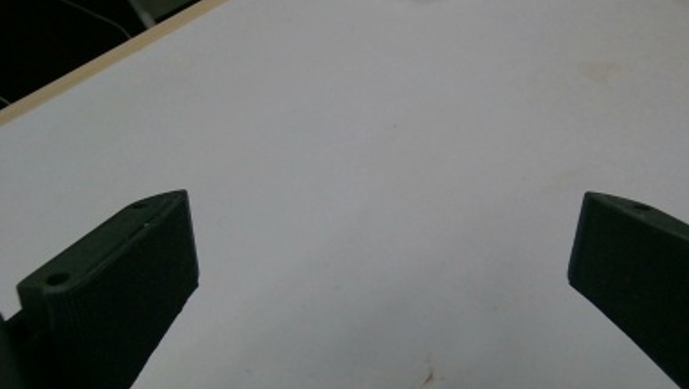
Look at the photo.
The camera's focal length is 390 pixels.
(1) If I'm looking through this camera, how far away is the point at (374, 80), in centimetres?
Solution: The camera is 27.0 cm from the point at (374, 80).
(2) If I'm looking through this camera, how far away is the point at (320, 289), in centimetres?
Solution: The camera is 18.1 cm from the point at (320, 289).
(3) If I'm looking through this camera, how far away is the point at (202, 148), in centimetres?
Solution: The camera is 26.6 cm from the point at (202, 148).
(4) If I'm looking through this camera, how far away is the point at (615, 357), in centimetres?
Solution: The camera is 13.6 cm from the point at (615, 357).
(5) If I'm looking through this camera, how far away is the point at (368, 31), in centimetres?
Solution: The camera is 31.1 cm from the point at (368, 31).
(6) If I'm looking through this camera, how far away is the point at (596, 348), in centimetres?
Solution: The camera is 14.0 cm from the point at (596, 348).
